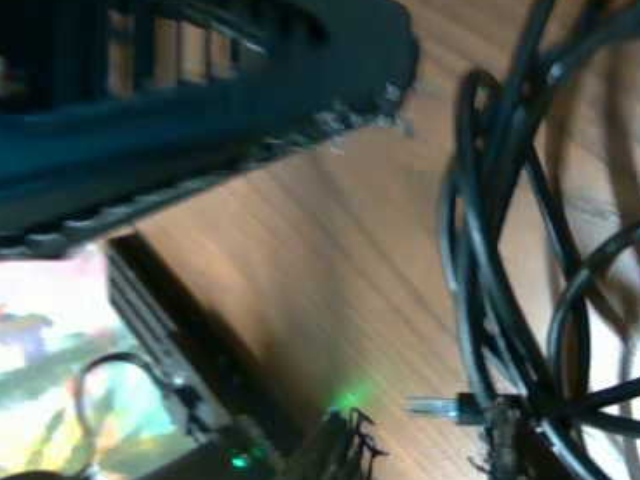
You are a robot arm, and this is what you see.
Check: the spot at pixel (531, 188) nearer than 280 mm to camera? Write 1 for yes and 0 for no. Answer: 1
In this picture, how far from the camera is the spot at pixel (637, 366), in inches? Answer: 5.9 in
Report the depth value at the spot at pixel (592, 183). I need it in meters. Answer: 0.150 m
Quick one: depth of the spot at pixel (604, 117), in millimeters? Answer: 143 mm
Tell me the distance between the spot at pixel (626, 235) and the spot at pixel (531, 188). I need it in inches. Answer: 1.3 in
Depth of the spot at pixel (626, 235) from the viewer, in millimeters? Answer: 141 mm
